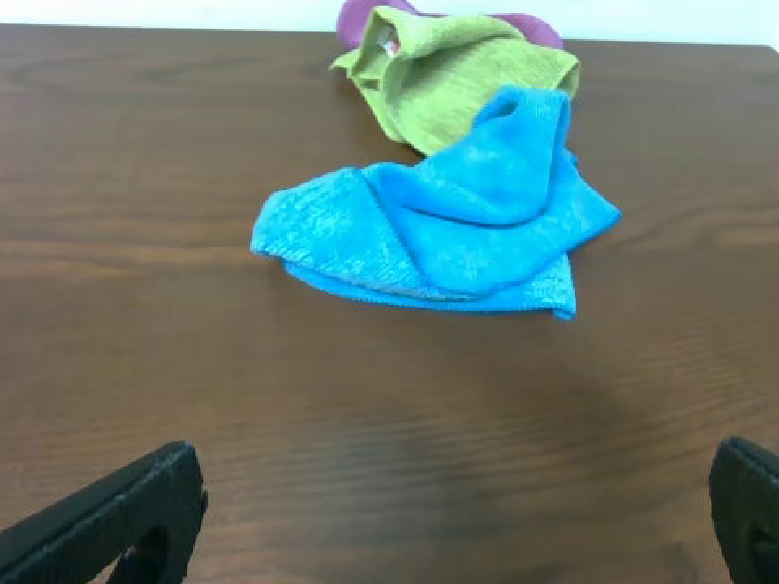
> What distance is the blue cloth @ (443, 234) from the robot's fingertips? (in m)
0.234 m.
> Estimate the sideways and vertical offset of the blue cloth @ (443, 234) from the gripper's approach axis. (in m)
0.004 m left; 0.031 m down.
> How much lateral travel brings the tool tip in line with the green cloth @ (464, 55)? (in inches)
0.4 in right.
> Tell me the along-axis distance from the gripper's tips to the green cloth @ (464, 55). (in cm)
35.9 cm.
